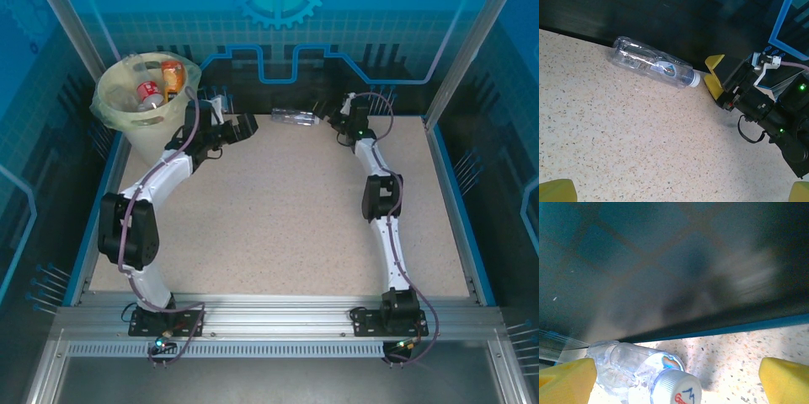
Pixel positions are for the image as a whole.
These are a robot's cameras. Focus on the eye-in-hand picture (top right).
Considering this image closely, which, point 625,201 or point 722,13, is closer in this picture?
point 625,201

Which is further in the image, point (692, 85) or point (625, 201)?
point (692, 85)

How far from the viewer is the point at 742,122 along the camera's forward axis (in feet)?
1.813

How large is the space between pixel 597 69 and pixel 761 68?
313mm

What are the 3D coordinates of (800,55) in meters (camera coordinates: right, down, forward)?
(0.356, -0.129, 0.604)

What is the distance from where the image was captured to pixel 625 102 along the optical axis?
1.208ft

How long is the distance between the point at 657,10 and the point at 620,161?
25.0 cm

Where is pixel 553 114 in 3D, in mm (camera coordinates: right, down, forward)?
(-163, 18, 292)

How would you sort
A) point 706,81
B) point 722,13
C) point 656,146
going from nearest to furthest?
1. point 656,146
2. point 722,13
3. point 706,81

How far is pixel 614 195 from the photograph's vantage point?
0.947 feet

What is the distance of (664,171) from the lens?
0.352m

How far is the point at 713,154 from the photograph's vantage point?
0.437 metres

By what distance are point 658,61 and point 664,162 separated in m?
0.177

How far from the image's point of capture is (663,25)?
0.396 m

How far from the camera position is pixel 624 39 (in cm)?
36.5

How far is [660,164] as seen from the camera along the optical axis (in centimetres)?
35.4

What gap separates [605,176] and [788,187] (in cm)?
48.4
